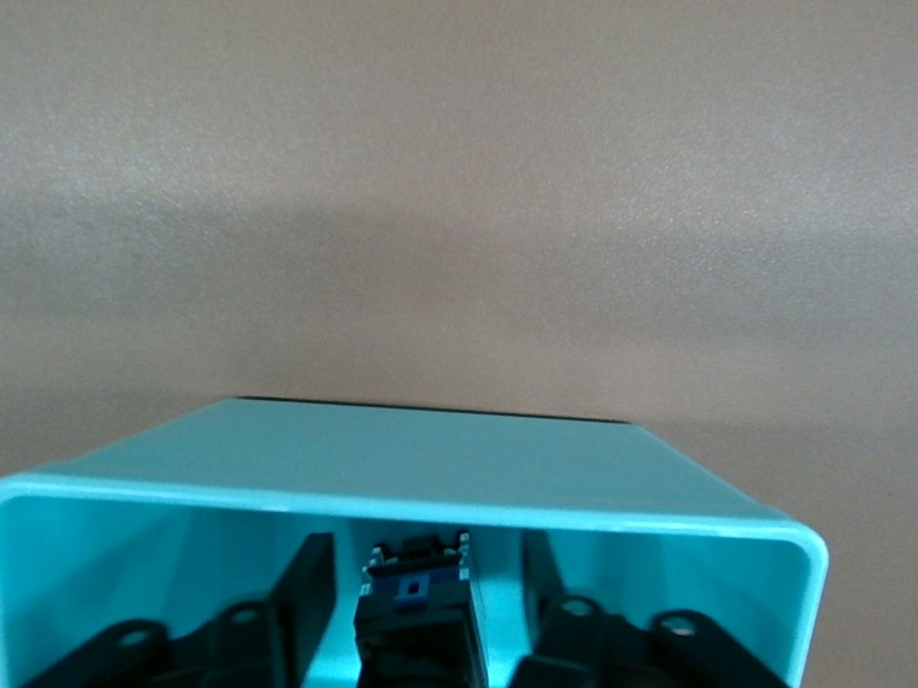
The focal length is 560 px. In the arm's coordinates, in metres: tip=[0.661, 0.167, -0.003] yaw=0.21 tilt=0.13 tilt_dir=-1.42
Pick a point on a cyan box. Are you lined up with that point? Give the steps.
Cyan box: pixel (429, 467)
Going straight down, the gripper lands at: (428, 560)
Error right in the image ≈ 0.005 m
Error up in the image ≈ 0.050 m
Image right, in the arm's axes = (cos(yaw), sin(yaw)) = (cos(0.21), sin(0.21)) = (0.978, 0.208)
Image up, in the arm's axes = (-sin(yaw), cos(yaw)) = (-0.208, 0.978)
Move = error right · image right + error up · image up = 0.005 · (0.978, 0.208) + 0.050 · (-0.208, 0.978) = (-0.006, 0.050) m
New position = tip + move = (0.661, 0.167) + (-0.006, 0.050) = (0.655, 0.217) m
Length of the move = √((-0.006)² + 0.050²) = 0.050 m
Lined up (within 0.02 m)? 0.050 ≥ 0.02, so no
